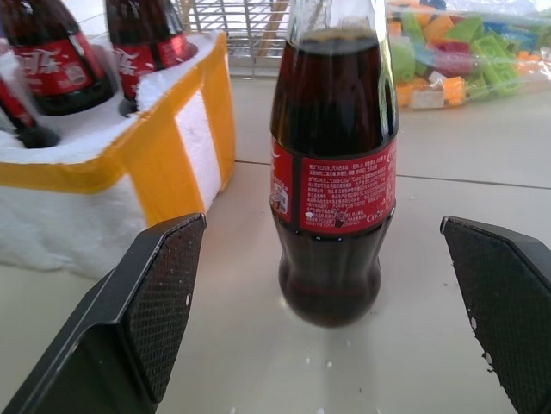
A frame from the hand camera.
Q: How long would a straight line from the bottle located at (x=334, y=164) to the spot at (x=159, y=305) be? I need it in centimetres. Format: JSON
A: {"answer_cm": 7.1}
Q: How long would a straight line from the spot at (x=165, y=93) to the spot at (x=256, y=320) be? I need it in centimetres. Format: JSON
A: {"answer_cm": 13.3}
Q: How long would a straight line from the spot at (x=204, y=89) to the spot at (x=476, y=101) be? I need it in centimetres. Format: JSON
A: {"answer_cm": 29.1}
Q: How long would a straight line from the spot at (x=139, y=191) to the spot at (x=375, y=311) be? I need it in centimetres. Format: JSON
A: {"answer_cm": 14.0}
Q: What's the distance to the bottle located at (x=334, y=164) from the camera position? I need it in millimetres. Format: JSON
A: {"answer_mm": 114}
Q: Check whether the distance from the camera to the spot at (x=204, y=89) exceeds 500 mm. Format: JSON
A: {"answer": false}
